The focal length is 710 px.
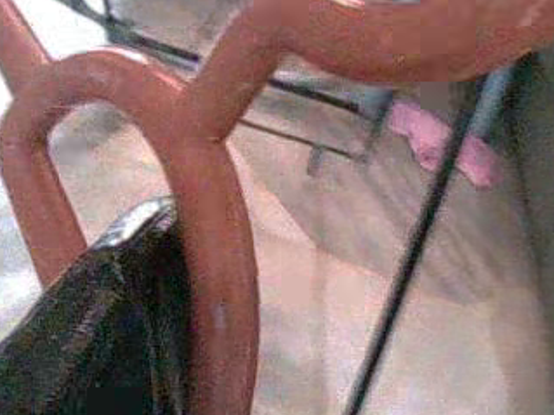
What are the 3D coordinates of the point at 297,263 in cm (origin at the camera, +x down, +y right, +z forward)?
(8.3, 3.3, 105.9)

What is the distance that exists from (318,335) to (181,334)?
2.990ft

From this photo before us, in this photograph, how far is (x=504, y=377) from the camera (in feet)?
3.230

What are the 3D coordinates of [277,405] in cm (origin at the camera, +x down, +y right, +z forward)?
(25.2, 0.1, 89.9)

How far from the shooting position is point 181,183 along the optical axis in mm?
84

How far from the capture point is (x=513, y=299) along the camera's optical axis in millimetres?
1090

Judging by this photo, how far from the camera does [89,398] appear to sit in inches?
2.65

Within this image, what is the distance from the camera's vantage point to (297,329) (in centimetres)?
97.8

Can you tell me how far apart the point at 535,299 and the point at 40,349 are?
1132 millimetres

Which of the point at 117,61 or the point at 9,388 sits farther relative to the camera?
the point at 117,61

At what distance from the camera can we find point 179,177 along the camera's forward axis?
8.4cm

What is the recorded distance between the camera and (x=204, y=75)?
82mm

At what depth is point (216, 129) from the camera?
8.3cm

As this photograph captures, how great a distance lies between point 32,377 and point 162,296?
19 mm

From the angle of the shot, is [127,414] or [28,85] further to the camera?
[28,85]

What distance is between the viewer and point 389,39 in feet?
0.219

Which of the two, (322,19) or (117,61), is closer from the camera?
(322,19)

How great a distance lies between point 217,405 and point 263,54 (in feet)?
0.136

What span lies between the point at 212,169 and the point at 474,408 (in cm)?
94.6

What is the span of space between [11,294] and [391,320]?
492 millimetres

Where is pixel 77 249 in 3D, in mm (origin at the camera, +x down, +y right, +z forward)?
(6, -28, 104)
